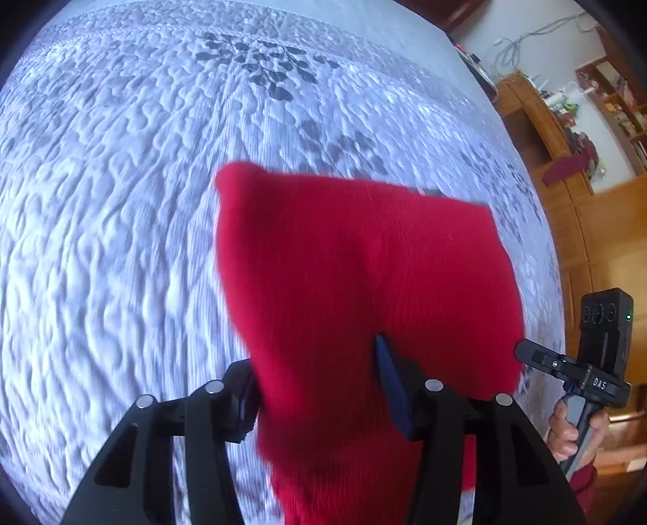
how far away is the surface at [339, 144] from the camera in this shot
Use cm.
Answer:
Approximately 19.8cm.
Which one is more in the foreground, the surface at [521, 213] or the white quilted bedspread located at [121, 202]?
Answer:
The white quilted bedspread located at [121, 202].
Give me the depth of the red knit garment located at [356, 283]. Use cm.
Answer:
Approximately 12.9cm.
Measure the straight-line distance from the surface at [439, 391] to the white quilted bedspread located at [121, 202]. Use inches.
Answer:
Approximately 7.5in.
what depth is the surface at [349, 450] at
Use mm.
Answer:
Approximately 106mm.
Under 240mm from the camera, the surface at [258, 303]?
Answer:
Yes.
